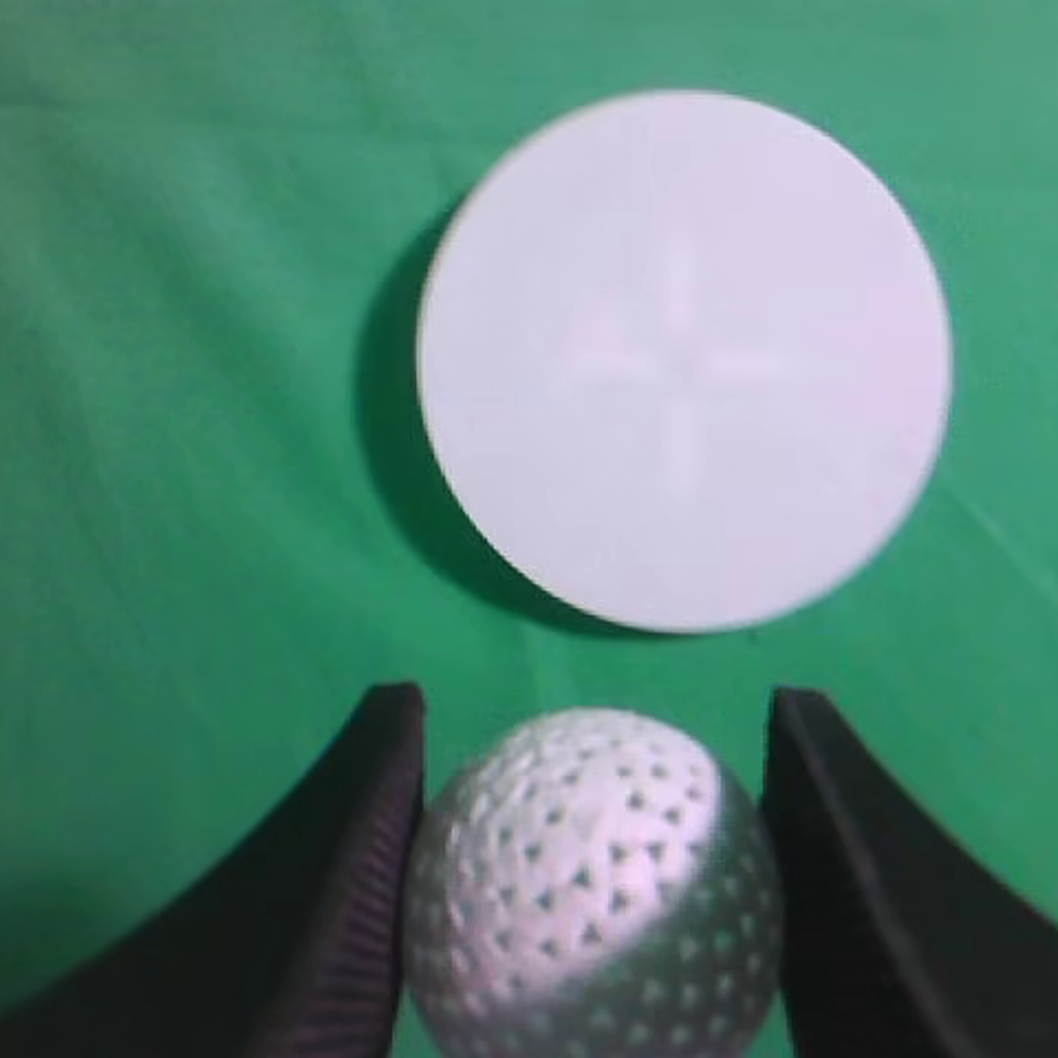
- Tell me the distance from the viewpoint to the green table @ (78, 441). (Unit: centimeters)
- 28.5 cm
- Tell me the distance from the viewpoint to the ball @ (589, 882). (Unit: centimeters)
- 9.4 cm
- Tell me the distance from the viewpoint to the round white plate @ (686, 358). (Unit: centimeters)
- 24.8 cm
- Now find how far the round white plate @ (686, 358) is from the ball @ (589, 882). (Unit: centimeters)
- 16.9 cm
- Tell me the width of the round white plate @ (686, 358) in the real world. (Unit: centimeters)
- 12.1 cm
